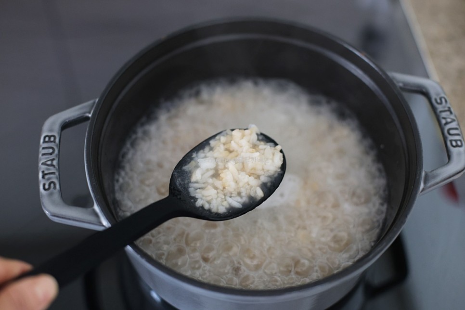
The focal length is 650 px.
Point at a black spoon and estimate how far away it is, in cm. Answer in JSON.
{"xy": [148, 222], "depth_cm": 43.7}
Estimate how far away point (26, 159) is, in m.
0.564
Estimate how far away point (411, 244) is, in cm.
52.5
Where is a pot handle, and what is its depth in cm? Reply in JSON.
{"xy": [54, 174], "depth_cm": 44.3}
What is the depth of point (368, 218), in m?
0.532
